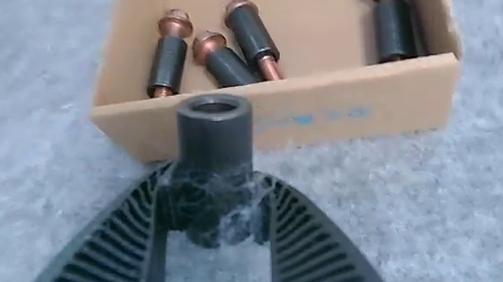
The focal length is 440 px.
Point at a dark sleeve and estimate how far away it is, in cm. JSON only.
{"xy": [212, 151], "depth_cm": 9.3}
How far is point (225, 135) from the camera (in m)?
0.093
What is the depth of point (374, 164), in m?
0.200
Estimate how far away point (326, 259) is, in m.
0.089
